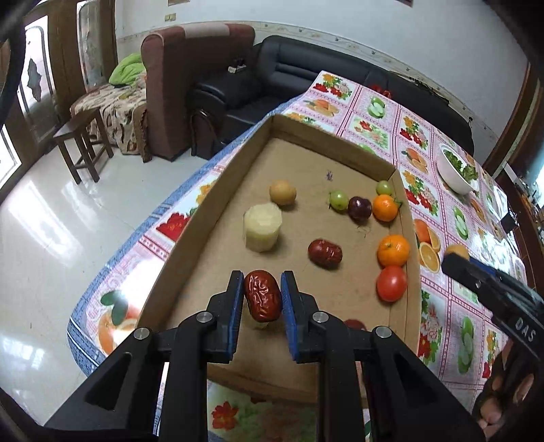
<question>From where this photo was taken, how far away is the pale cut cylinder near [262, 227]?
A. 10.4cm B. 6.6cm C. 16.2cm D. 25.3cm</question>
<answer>C.</answer>
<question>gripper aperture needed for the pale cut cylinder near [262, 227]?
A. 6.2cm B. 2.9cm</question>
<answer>B.</answer>
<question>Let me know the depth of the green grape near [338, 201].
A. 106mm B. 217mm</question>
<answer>B.</answer>
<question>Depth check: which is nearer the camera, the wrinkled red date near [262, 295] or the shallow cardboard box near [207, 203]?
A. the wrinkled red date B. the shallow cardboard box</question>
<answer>A.</answer>
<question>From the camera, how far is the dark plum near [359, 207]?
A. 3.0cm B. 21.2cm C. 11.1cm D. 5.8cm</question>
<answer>B.</answer>
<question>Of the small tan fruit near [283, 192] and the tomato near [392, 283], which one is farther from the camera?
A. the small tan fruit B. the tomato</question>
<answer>A.</answer>
